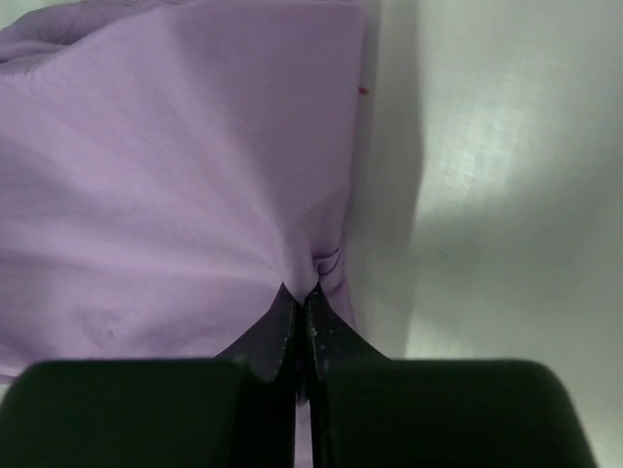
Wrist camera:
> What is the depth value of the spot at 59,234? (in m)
0.214 m
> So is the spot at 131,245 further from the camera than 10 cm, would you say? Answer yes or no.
yes
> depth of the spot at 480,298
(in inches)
4.8 in
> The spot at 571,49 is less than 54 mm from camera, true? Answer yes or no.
no
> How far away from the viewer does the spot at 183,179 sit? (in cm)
16.8 cm
